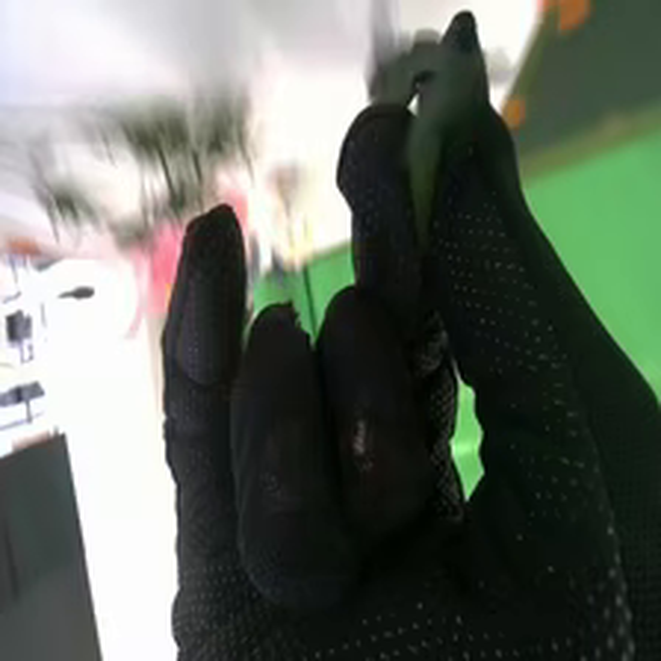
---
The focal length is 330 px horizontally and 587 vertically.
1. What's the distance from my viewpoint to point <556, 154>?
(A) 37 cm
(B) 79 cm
A
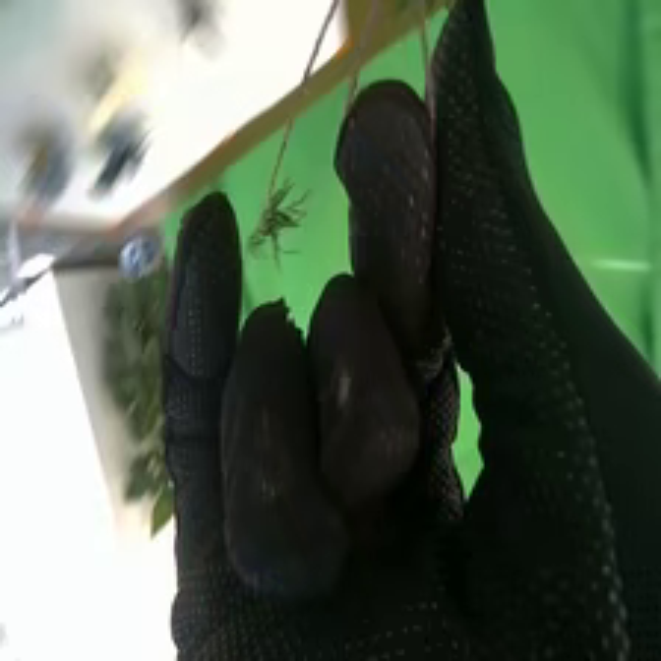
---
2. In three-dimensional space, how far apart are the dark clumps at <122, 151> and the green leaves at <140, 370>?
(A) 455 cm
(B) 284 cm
B
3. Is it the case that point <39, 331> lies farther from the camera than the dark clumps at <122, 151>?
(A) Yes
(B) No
A
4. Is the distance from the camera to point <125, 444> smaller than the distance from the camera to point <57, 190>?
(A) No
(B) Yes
A
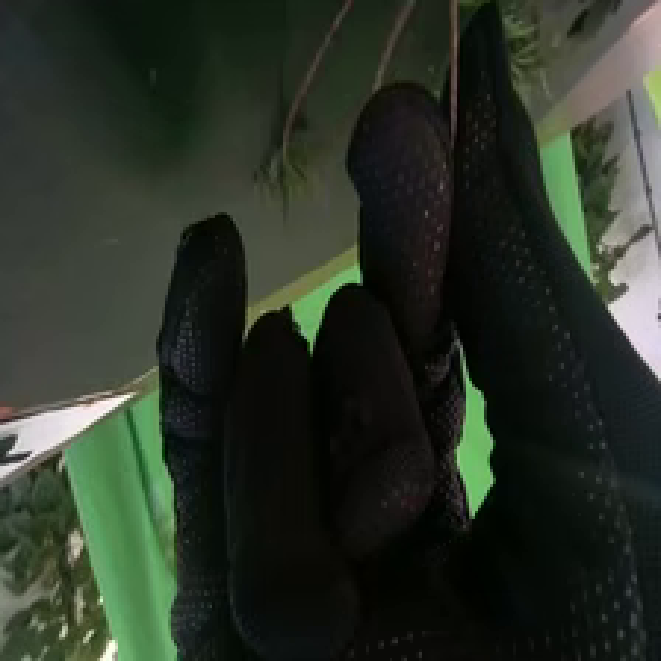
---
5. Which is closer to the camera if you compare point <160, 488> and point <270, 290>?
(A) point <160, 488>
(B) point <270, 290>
B
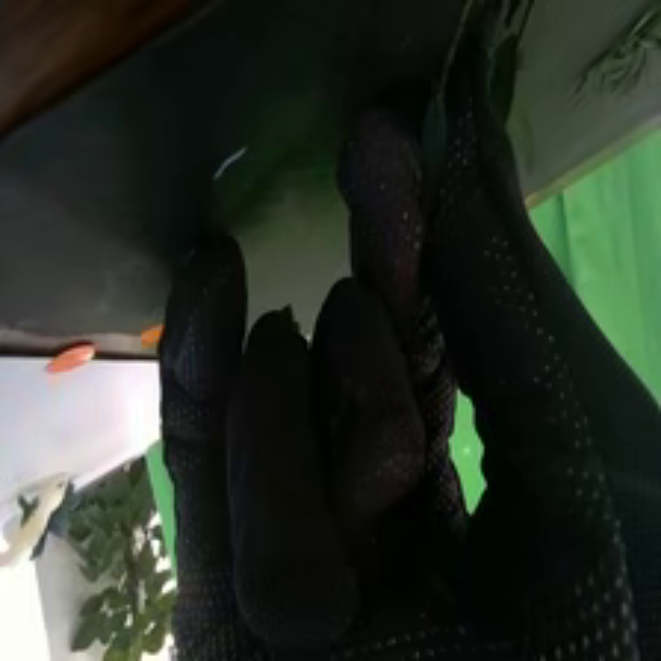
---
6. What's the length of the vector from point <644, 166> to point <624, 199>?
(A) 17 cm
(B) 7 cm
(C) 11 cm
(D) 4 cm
B
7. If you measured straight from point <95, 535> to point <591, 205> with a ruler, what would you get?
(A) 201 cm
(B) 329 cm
B
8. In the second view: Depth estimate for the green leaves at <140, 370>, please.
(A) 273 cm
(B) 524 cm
A
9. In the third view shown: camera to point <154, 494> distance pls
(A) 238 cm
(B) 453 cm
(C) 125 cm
C
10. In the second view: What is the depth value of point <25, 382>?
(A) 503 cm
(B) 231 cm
B
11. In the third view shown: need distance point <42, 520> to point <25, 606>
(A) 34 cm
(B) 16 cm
A
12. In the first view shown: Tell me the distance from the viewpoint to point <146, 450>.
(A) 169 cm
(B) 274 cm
B
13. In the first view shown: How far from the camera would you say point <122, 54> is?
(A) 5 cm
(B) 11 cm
B
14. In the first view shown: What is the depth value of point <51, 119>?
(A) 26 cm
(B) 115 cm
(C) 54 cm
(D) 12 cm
D
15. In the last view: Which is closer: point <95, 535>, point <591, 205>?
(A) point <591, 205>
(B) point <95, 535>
A
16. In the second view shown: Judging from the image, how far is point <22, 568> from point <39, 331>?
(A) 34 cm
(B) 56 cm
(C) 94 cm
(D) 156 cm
C
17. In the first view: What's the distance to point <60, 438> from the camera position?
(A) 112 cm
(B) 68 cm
B
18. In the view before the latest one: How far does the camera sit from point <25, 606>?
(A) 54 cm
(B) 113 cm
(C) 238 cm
C
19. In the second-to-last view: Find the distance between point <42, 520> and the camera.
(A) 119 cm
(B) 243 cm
B
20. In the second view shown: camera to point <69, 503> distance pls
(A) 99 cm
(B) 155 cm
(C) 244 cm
C
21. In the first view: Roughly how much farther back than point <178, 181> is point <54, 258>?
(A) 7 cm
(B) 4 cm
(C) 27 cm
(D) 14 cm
A
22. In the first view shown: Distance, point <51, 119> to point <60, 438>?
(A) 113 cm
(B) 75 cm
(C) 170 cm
B
